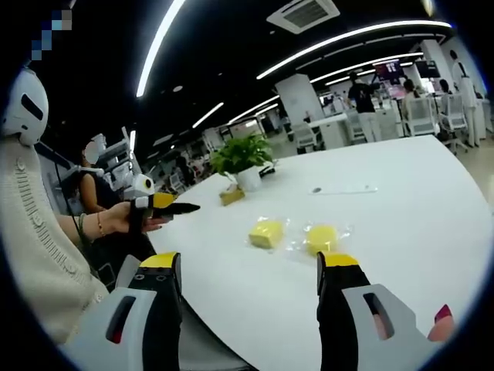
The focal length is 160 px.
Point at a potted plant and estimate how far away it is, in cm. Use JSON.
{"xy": [242, 154], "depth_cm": 89.9}
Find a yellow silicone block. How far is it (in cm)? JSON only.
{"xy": [266, 233], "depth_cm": 44.7}
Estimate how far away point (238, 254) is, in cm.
47.0
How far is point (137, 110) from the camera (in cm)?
301.9
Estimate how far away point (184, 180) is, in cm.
567.6
